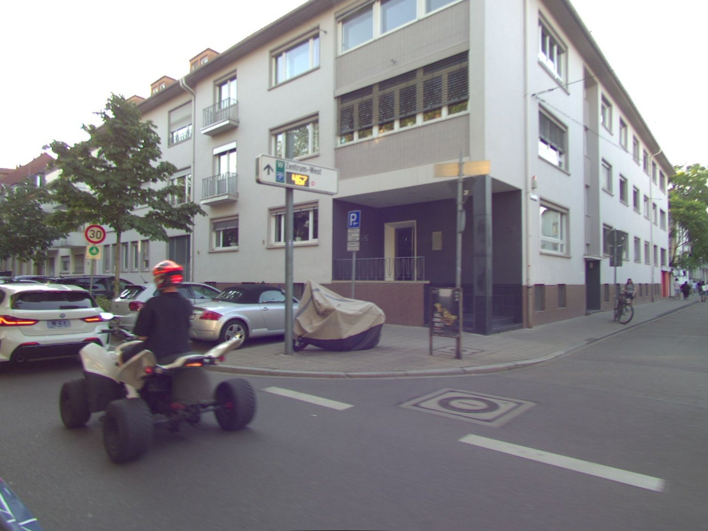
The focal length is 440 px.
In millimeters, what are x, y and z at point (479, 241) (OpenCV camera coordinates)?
(3959, -731, 14058)

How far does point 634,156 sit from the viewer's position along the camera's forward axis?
94.5 feet

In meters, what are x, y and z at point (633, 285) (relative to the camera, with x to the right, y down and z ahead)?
(13.92, 0.95, 22.43)

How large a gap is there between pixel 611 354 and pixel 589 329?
4867 millimetres

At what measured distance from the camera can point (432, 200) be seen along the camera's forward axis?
15.1 meters

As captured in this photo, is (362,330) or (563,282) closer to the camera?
(362,330)

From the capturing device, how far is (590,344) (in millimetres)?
10644

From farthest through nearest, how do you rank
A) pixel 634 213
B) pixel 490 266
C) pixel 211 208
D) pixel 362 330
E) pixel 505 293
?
pixel 634 213
pixel 211 208
pixel 505 293
pixel 490 266
pixel 362 330

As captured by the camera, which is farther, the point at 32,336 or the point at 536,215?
the point at 536,215

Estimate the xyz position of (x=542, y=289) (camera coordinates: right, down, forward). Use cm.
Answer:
(609, 74, 1449)

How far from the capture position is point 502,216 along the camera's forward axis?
13615mm

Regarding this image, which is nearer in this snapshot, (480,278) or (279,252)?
(480,278)

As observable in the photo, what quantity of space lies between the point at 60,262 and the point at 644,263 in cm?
4176

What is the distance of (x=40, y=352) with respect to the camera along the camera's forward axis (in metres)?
6.50

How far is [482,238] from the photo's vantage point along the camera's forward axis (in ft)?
46.0

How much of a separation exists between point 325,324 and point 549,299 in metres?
9.59

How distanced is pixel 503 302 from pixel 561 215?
18.6ft

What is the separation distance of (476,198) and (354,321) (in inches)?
291

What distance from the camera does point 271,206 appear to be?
55.2ft

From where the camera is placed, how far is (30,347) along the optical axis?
6452 millimetres

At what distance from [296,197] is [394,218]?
3.64 m

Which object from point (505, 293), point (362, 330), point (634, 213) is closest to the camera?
point (362, 330)

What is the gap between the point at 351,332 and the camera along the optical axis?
861 cm
